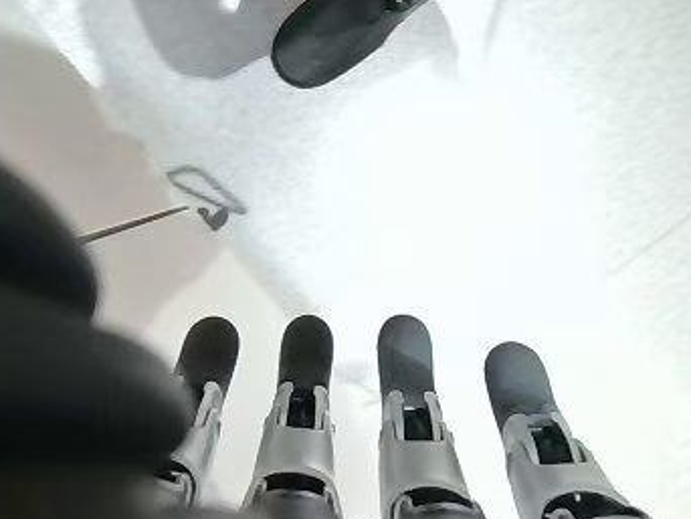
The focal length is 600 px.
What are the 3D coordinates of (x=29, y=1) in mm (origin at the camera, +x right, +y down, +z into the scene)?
(-265, -216, 512)

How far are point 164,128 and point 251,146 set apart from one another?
77 mm

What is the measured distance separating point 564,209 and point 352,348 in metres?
0.230

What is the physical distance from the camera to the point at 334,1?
50.2 cm

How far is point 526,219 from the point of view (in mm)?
572

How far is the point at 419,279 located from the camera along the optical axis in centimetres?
57.0

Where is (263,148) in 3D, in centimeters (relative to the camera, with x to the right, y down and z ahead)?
(-7.3, -9.7, 54.2)

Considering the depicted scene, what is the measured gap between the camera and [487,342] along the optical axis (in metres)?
0.585

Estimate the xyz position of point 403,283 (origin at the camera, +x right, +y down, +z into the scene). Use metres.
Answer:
(0.053, 0.024, 0.570)

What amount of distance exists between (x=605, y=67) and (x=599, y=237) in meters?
0.146

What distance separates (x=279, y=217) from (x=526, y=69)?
0.246 metres

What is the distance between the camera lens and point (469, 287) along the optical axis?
0.576 meters

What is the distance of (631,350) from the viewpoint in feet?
1.965

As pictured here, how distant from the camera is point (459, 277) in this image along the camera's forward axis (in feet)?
1.882

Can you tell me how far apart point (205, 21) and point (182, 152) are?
0.357 feet

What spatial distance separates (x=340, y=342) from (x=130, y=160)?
0.256 m

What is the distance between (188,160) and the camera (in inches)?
21.11

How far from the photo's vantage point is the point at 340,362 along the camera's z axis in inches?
22.57
